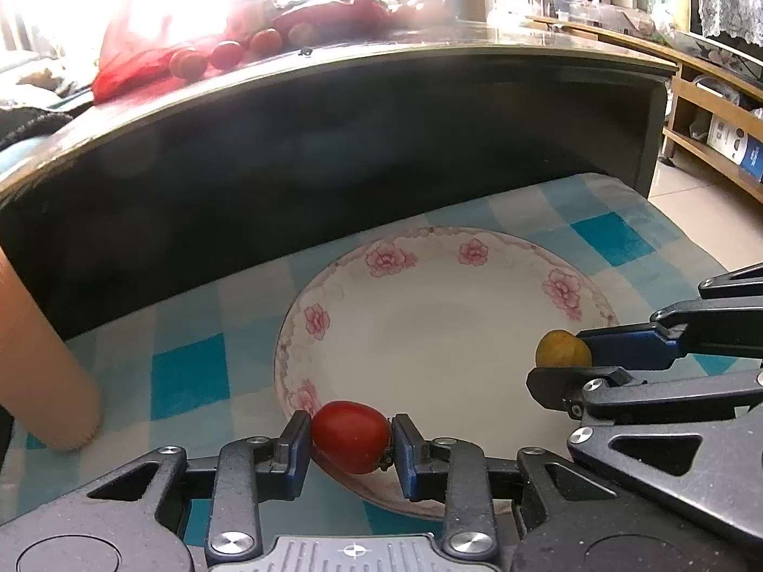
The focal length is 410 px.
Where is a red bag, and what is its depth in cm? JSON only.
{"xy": [139, 56], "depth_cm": 45.4}
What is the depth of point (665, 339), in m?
0.112
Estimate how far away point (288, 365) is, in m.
0.197
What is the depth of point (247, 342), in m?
0.253
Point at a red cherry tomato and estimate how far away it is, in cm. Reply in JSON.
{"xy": [350, 436], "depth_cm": 13.3}
